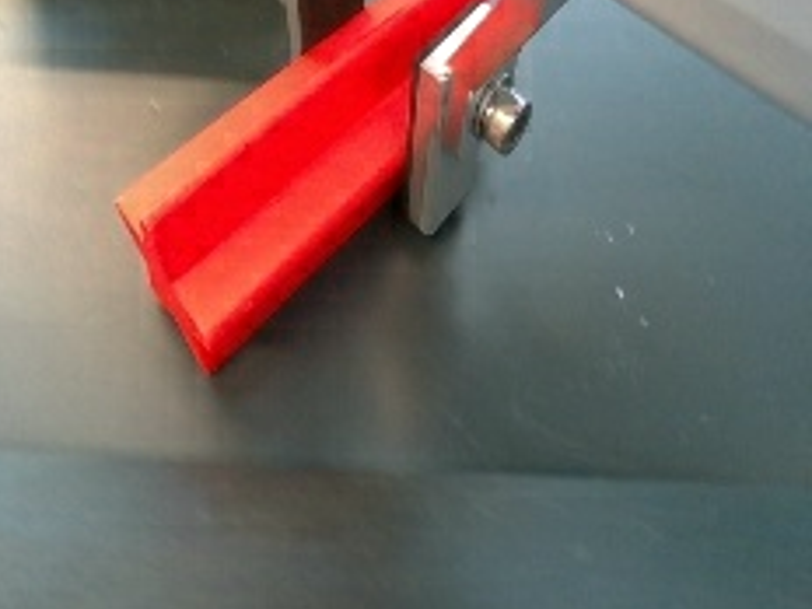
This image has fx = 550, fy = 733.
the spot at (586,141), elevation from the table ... 0 centimeters
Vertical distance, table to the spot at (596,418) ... 0 centimeters
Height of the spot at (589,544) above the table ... 2 centimeters
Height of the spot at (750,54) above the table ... 8 centimeters
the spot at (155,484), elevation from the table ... 2 centimeters
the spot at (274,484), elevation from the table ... 2 centimeters
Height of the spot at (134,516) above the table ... 2 centimeters
